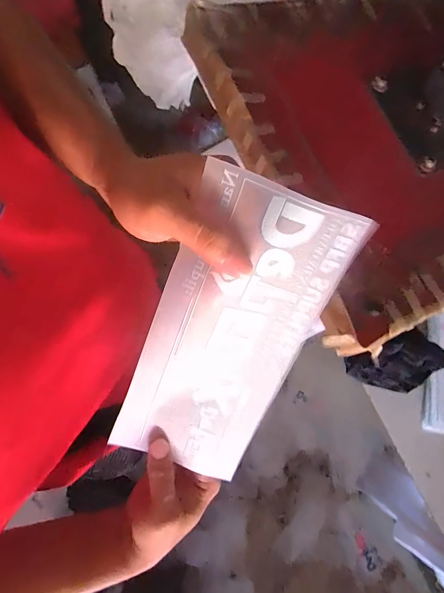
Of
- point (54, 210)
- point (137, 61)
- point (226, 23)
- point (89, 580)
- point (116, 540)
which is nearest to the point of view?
point (54, 210)

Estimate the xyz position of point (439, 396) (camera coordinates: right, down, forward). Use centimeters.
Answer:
(37.8, 17.5, 58.4)

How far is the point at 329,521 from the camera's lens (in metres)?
1.244

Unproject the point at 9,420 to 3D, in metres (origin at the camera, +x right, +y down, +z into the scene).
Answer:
(-0.124, 0.072, 0.195)

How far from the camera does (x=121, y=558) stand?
0.979ft

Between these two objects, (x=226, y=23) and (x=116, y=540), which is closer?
(x=116, y=540)

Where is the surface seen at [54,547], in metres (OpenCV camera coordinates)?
(-0.152, 0.226, 0.303)

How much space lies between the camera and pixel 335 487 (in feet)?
4.099

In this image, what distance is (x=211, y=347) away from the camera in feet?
0.789

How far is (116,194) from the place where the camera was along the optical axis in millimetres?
209

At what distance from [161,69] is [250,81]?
1.447 feet

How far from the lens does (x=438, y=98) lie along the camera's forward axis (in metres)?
0.369

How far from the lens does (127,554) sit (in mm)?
302

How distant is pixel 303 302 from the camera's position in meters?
0.225

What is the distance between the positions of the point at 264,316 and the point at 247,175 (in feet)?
0.300

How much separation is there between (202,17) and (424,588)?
167.9 cm

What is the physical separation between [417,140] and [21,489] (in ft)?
1.682

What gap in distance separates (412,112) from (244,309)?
34.9cm

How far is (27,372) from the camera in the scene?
0.205 meters

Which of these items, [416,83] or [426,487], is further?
[426,487]

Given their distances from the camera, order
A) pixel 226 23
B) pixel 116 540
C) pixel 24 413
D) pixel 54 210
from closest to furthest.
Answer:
pixel 24 413 → pixel 54 210 → pixel 116 540 → pixel 226 23

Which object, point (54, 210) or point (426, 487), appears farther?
point (426, 487)

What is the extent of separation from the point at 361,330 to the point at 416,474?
469 millimetres
